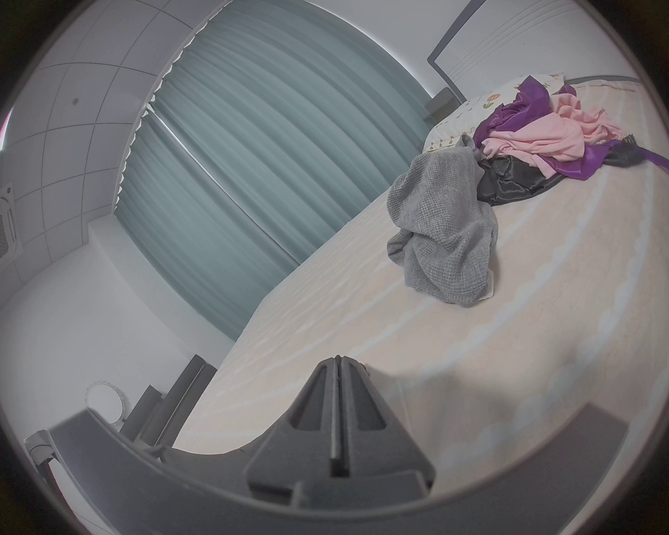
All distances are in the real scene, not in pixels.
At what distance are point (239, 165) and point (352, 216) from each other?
1.028m

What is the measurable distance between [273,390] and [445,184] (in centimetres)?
43.1

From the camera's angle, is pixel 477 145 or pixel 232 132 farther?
pixel 232 132

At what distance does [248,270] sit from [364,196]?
128.4cm

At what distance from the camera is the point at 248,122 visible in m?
1.089

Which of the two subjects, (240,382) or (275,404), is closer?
(275,404)

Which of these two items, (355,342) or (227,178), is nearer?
(355,342)

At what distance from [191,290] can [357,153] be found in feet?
7.683

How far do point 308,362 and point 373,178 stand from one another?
1.325 meters

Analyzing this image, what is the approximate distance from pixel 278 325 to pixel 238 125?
5.010ft

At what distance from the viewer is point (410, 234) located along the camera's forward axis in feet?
0.934

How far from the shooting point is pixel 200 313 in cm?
203.3

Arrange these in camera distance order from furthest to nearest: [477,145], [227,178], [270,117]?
[227,178] → [270,117] → [477,145]

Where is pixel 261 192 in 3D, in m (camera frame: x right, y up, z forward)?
(-0.595, 0.612, 1.348)

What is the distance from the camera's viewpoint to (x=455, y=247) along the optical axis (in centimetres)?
14.8

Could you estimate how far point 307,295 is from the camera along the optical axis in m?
0.579

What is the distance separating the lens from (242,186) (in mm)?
1327

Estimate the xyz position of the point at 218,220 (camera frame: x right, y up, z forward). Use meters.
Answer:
(-1.084, 0.439, 1.484)

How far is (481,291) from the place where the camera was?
0.142 metres

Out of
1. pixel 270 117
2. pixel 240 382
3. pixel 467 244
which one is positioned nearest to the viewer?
pixel 467 244

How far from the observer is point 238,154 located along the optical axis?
3.960 ft

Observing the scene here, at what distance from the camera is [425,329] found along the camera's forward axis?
0.584ft

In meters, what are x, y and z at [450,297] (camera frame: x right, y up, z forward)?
(0.116, -0.030, 0.160)
